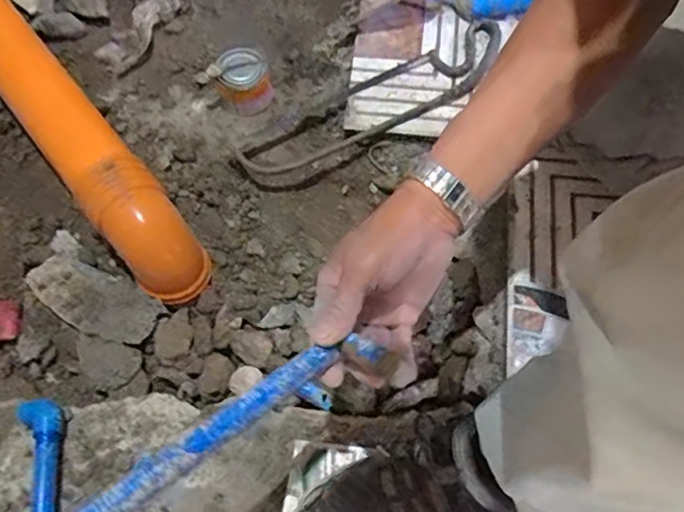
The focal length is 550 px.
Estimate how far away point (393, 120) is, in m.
0.709
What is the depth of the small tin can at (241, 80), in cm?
74.3
